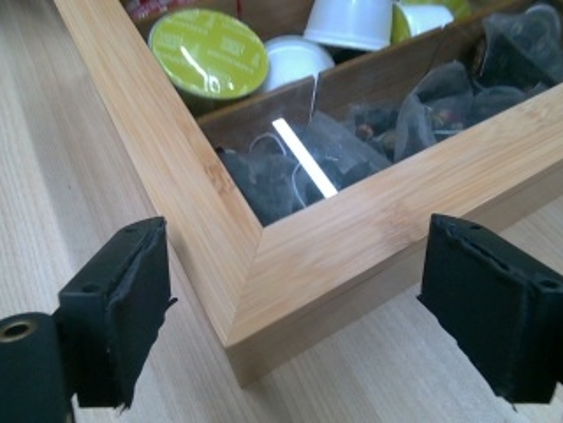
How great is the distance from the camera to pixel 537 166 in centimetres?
13.5

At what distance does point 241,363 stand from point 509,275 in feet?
0.285

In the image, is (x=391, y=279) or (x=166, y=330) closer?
(x=391, y=279)

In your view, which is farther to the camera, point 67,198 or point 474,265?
point 67,198

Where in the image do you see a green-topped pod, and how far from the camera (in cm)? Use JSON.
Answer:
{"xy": [208, 53], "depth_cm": 16.6}

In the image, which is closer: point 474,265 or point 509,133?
point 474,265

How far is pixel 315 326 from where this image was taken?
0.144 meters

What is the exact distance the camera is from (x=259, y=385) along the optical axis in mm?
164

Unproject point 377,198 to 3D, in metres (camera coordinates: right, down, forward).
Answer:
(0.031, -0.004, 0.124)

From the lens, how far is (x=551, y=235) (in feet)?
0.689

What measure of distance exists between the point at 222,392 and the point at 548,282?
0.134m

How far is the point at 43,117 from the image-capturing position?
234 mm

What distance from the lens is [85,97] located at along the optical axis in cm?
24.4

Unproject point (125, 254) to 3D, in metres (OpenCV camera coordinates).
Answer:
(-0.031, 0.009, 0.075)

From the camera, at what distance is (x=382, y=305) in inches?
7.24

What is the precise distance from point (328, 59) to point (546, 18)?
9.9 centimetres

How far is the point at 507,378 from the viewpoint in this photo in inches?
2.78

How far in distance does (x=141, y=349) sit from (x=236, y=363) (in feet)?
0.162
